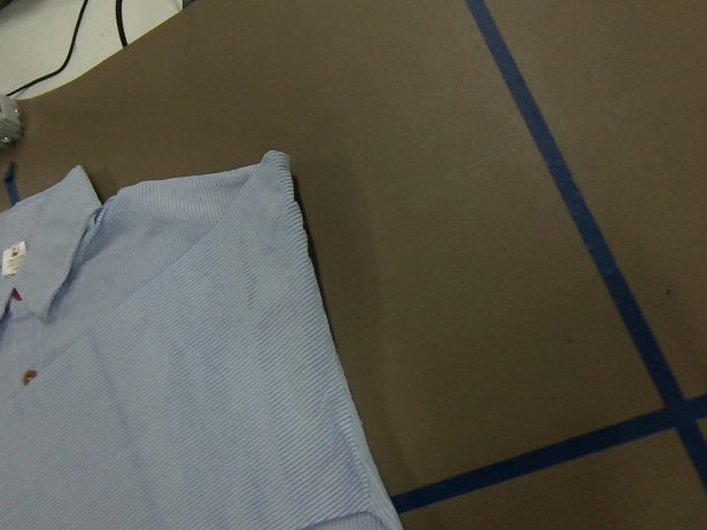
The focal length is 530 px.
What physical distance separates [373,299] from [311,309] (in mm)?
40

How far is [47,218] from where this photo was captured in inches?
16.52

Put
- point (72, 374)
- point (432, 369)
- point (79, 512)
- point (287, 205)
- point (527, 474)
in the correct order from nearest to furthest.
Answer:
point (527, 474) < point (432, 369) < point (287, 205) < point (79, 512) < point (72, 374)

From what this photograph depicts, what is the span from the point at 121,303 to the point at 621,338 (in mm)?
331

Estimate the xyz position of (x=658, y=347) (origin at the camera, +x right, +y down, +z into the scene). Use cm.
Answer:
(15.7, 4.2, 27.4)

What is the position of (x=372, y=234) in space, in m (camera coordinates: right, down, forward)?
(0.012, -0.019, 0.338)

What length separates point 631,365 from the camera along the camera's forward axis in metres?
0.276

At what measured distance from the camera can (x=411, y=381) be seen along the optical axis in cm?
31.2

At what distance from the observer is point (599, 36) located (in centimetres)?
31.4

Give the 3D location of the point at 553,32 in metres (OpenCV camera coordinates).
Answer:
(0.122, -0.142, 0.324)

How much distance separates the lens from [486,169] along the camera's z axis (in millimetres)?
322

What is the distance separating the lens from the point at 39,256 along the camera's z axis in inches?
16.49

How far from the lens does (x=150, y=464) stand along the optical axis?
35.2 cm

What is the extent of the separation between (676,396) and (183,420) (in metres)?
0.290

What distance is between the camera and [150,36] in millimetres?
438

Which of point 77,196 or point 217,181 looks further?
point 77,196

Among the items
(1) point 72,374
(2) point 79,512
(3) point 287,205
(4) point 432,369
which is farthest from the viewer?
(1) point 72,374

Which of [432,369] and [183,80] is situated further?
[183,80]

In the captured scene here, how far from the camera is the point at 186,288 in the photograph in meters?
0.372

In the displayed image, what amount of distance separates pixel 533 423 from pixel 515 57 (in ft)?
0.717

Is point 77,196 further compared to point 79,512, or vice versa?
point 77,196

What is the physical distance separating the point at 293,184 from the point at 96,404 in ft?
0.694

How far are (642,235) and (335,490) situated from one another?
22.0cm
